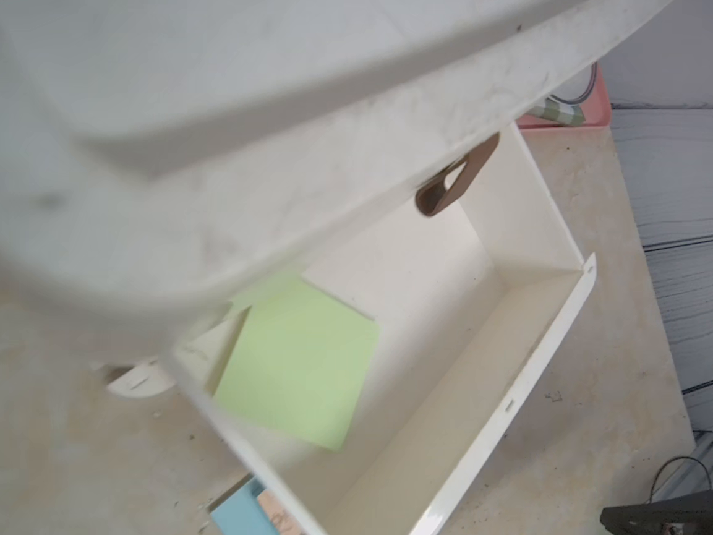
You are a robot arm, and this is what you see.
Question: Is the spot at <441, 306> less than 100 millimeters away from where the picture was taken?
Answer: no

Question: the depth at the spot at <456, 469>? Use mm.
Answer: From the viewpoint of this photo, the spot at <456, 469> is 196 millimeters away.

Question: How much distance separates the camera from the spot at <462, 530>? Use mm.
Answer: The spot at <462, 530> lies at roughly 353 millimeters from the camera.

